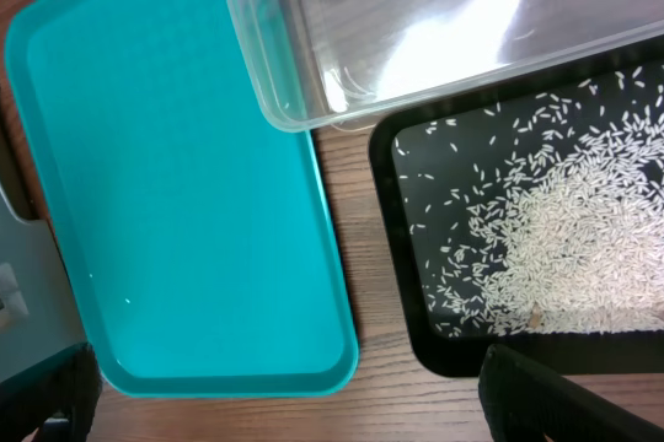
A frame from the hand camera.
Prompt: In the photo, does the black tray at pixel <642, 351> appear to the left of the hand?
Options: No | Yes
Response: No

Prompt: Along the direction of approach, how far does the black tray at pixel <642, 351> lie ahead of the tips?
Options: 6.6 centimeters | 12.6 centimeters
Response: 12.6 centimeters

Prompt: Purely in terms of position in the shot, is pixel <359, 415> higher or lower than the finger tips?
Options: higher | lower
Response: lower

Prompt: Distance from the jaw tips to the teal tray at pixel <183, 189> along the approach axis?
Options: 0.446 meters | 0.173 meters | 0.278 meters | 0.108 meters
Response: 0.278 meters

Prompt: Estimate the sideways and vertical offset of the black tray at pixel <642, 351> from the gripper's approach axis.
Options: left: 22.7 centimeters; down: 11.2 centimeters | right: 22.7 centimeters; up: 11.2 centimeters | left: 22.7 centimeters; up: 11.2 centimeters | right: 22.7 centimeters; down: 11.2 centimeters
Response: right: 22.7 centimeters; down: 11.2 centimeters

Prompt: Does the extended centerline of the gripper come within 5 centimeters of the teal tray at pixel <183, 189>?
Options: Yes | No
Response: No

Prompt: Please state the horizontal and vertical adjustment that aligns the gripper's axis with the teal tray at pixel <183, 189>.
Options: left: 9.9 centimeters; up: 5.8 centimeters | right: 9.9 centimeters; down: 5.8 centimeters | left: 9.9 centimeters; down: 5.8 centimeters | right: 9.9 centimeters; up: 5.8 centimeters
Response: left: 9.9 centimeters; down: 5.8 centimeters

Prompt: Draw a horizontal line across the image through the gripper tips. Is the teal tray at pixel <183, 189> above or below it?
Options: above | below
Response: above

